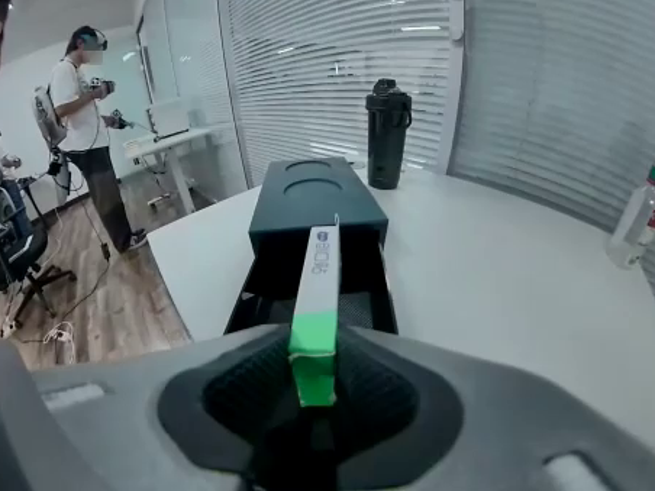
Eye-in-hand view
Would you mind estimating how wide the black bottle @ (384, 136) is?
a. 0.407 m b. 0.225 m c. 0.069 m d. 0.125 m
c
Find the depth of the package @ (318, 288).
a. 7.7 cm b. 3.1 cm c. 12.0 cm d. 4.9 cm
c
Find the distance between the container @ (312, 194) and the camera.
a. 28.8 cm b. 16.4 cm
a
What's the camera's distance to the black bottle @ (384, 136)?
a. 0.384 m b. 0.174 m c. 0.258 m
a
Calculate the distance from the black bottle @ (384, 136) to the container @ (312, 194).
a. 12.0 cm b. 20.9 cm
b
